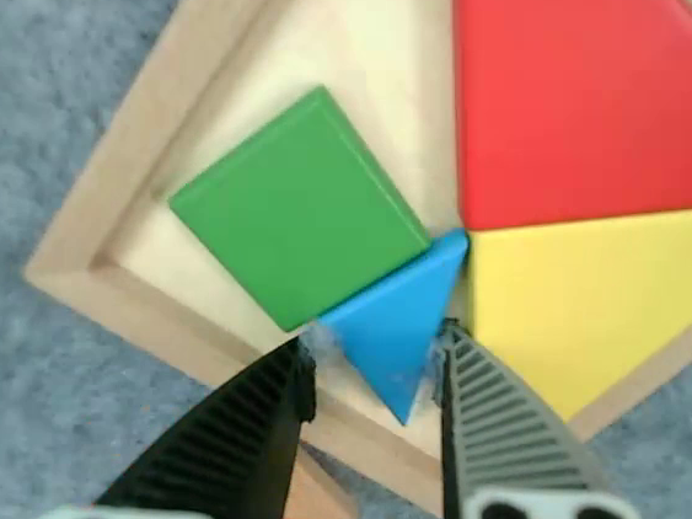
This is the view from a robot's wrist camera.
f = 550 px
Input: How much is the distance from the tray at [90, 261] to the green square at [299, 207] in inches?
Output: 1.7
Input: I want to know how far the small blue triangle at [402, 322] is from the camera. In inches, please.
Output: 4.4
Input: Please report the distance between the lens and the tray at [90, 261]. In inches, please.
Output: 4.3
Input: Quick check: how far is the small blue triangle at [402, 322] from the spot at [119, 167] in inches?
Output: 2.4
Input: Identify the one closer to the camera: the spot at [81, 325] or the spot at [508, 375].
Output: spot at [508, 375]
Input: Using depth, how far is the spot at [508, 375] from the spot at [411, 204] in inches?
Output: 1.4
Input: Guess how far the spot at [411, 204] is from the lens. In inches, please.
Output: 4.3
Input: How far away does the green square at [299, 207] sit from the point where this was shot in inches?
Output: 4.0
